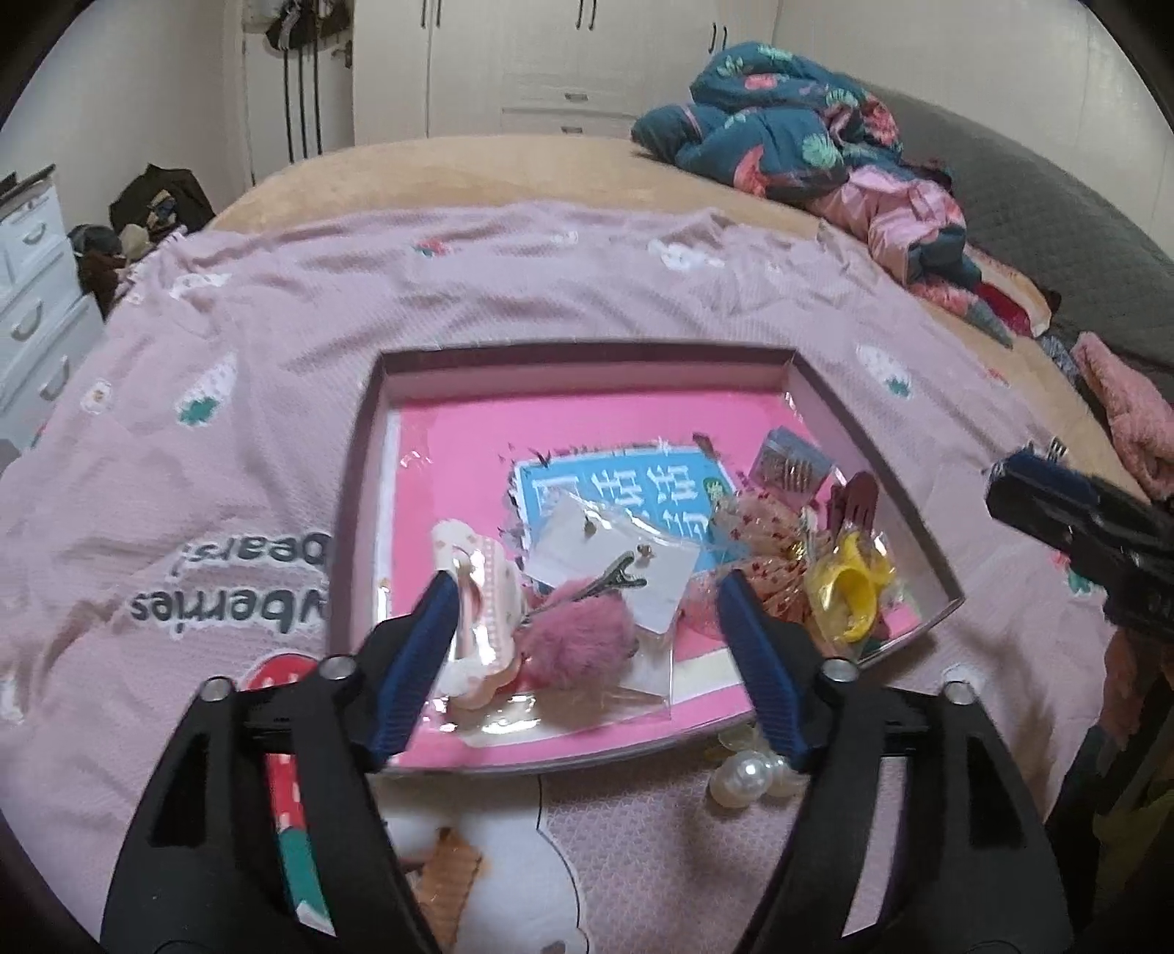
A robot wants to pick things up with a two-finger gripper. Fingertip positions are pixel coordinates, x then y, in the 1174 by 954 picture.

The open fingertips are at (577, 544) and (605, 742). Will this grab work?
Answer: No

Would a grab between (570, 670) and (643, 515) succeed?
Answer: No

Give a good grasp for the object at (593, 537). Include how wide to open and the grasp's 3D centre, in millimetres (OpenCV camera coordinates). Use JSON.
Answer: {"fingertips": [[501, 586], [700, 623]], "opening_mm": 85, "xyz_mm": [7, 57, 181]}

